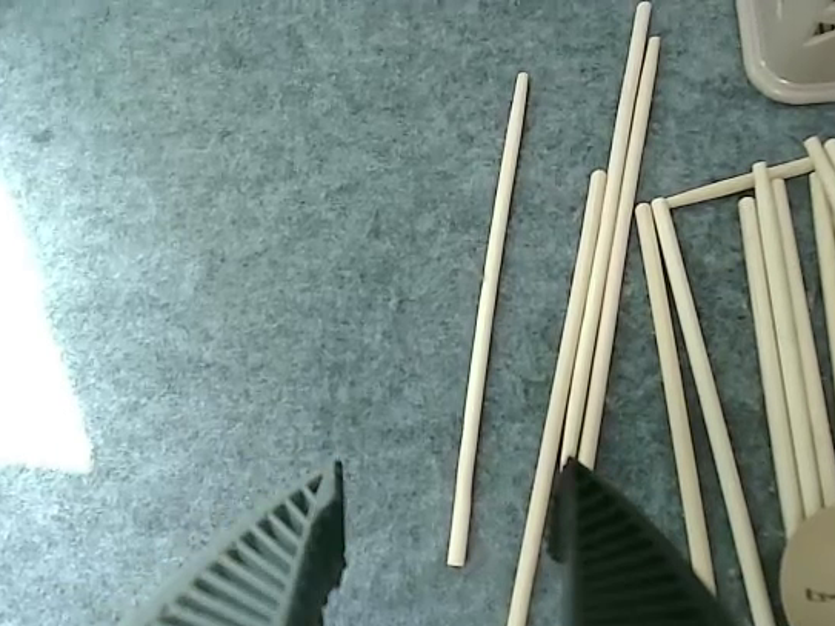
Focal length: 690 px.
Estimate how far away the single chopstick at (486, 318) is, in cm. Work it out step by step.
Actual size ~ 19.3 cm
Opposite edges: (454, 567), (519, 74)
Size in pixels = sqrt((519 - 454)**2 + (567 - 74)**2) = 497 px
Distance from the camera = focal length * actual size / size in pixels = 690 * 19.3 / 497 = 26.8 cm
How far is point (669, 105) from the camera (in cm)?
26.9
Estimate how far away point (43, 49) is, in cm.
32.9
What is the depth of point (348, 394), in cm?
25.9
